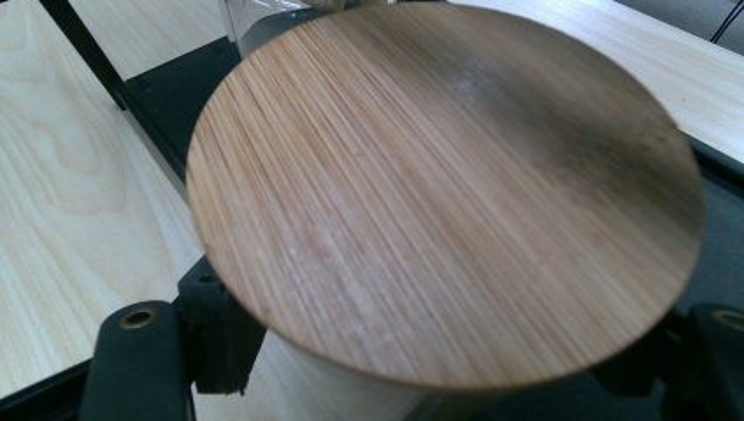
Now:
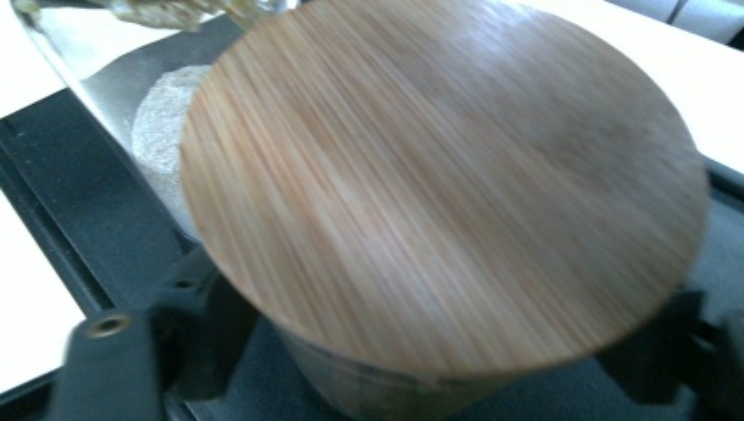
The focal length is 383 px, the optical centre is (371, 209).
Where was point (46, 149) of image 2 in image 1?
[169, 102]
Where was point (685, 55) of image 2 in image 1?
[708, 64]
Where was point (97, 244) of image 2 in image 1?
hidden
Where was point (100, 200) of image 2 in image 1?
hidden
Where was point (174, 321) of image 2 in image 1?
on the gripper
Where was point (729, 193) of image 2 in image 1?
[726, 179]
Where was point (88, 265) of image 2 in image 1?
hidden
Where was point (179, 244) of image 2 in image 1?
hidden
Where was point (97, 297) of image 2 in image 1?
hidden
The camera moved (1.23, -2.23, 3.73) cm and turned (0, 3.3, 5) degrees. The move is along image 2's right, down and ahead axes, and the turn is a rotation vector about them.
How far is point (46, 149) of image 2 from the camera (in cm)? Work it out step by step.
In image 1: (169, 102)
Lens distortion: small
Without the rotation = (169, 102) rotated by (0, -3.3, -5) degrees = (131, 118)
Parallax in x = 131 - 46 = 85 px
Pixels from centre = 131 - 371 = -240 px
Depth = (focal length * move right - pixels from centre * move ahead) / parallax = (383 * 1.23 - (-240) * 3.73) / 85 = (471.09 - (-895.2)) / 85 = 1366.29 / 85 = 16.1 cm
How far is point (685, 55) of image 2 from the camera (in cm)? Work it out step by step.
In image 1: (708, 64)
Lens distortion: small
Without the rotation = (708, 64) rotated by (0, -3.3, -5) degrees = (658, 44)
Parallax in x = 658 - 685 = -27 px
Pixels from centre = 658 - 371 = 287 px
Depth = (focal length * move right - pixels from centre * move ahead) / parallax = (383 * 1.23 - 287 * 3.73) / (-27) = (471.09 - 1070.51) / (-27) = -599.42 / (-27) = 22.2 cm
